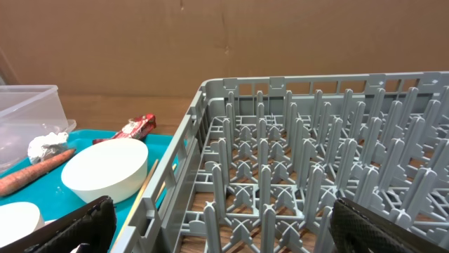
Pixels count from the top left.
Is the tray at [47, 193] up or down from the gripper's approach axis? down
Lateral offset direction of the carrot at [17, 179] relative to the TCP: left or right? left
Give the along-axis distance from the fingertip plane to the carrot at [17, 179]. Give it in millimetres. 214
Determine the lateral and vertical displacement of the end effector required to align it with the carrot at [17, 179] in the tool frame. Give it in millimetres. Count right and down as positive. (-325, 154)
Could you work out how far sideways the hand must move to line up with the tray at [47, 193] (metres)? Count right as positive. -0.274
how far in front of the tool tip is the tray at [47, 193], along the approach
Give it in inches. 7.9
